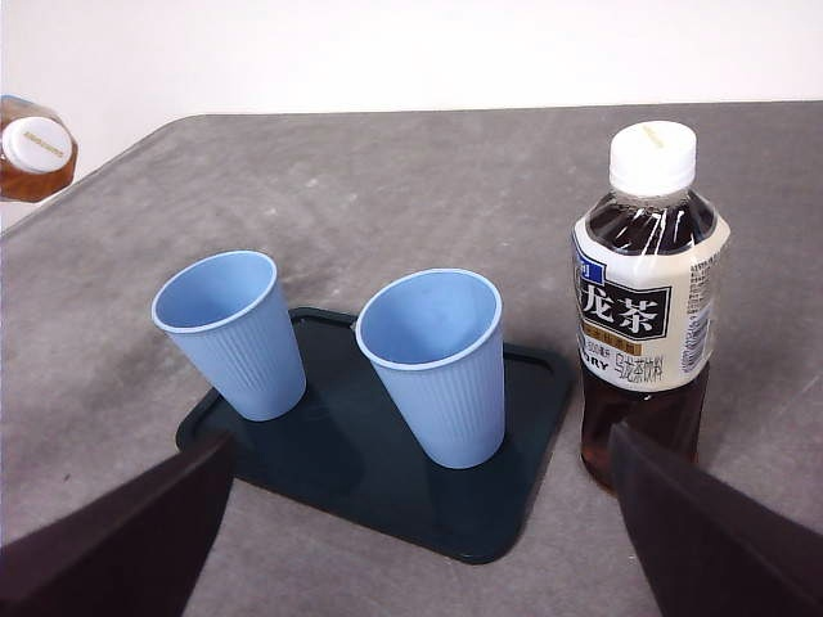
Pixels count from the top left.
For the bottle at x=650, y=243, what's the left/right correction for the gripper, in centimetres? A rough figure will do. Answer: It comes to 9 cm to the right.
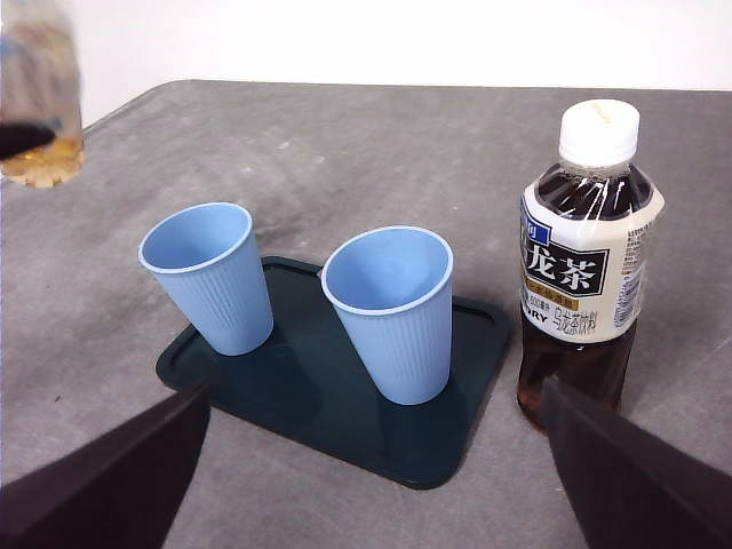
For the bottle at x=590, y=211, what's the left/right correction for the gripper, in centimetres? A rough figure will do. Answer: It comes to 9 cm to the right.
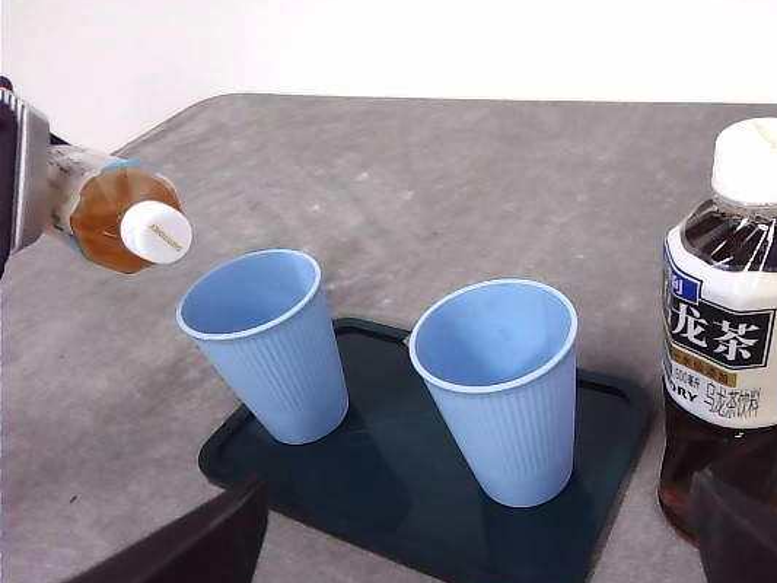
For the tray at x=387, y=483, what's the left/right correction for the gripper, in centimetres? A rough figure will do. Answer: It comes to 5 cm to the left.
